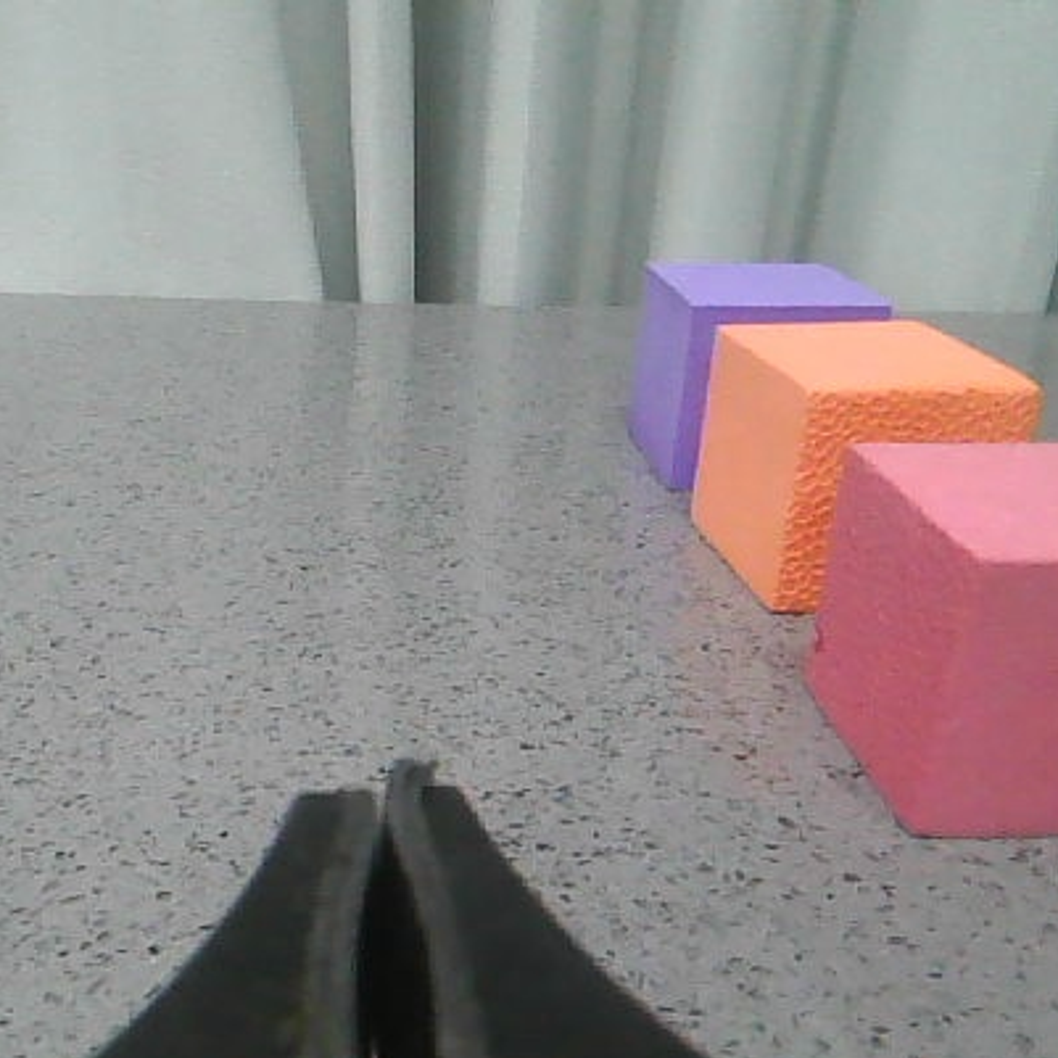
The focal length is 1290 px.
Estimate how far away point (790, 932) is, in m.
0.223
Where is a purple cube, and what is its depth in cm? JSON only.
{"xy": [692, 296], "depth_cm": 39.4}
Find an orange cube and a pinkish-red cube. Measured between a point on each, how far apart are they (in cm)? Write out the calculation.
Orange cube: pixel (813, 389), depth ~ 31.0 cm
Pinkish-red cube: pixel (1014, 660), depth ~ 23.1 cm
Gap in the image plane ~ 6.0 cm
Depth gap = 31.0 - 23.1 = 7.9 cm
Distance = sqrt(gap in the image plane**2 + depth gap**2) = sqrt(6.0**2 + 7.9**2) = 9.9 cm
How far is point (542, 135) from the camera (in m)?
0.613
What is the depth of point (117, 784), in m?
0.259
